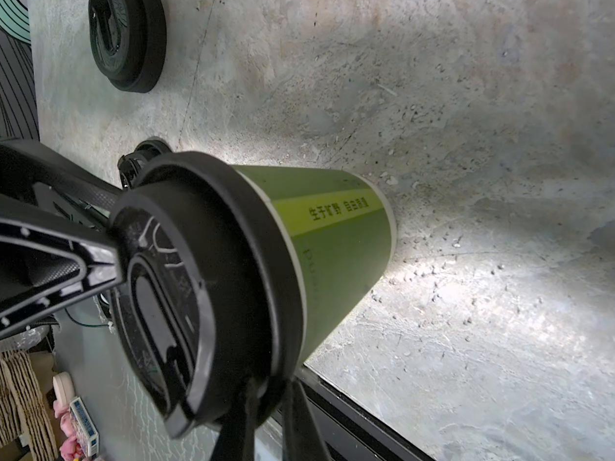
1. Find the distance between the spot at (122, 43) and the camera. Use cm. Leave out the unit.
25.4
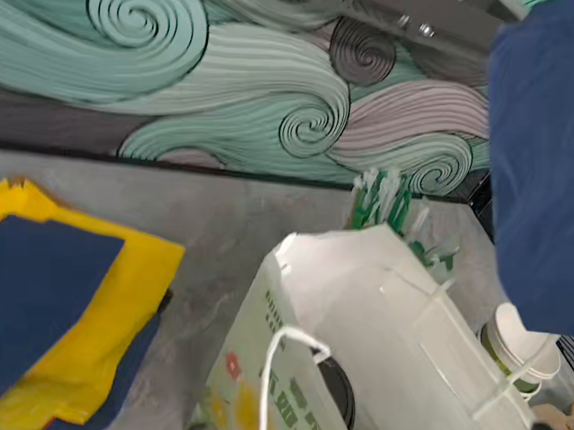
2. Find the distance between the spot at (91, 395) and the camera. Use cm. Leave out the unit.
42.9
